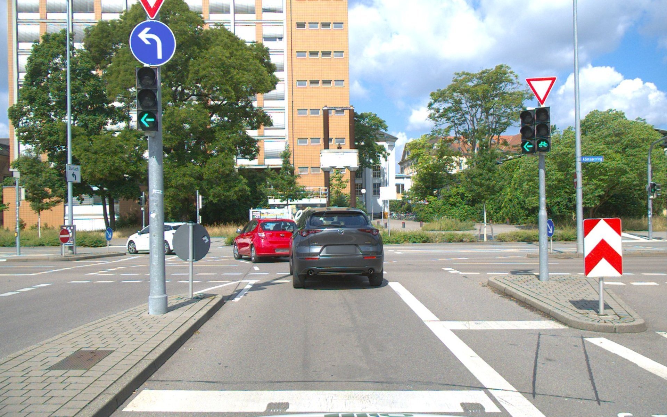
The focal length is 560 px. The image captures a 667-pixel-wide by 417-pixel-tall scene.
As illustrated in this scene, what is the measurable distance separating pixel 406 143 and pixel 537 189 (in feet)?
111

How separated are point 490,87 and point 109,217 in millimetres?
44332

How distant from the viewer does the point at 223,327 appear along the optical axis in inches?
288

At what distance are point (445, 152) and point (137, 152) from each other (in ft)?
136

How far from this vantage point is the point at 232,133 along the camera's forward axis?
48.1 m

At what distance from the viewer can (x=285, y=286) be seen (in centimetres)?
1117

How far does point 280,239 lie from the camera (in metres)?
18.5

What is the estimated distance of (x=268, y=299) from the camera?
9.61m

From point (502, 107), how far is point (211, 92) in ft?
99.8

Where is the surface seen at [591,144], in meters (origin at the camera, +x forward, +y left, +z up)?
(36.30, -16.37, 3.72)

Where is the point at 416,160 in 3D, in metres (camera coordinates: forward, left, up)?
(73.04, -10.09, 5.58)

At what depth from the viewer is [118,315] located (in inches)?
300

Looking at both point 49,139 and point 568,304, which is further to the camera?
point 49,139

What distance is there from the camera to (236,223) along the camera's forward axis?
175 feet

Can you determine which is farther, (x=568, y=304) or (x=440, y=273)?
(x=440, y=273)

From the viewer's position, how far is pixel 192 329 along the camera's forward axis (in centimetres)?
674

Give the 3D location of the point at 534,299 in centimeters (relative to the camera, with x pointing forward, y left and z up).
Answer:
(884, -308, -142)

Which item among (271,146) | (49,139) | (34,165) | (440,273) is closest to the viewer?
(440,273)

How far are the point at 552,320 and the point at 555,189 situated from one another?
128 feet

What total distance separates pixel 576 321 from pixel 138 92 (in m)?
43.7

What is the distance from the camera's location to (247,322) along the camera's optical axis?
7.79 metres

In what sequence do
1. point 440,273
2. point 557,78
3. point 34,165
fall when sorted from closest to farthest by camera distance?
point 557,78 → point 440,273 → point 34,165

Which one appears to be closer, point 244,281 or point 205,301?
point 205,301
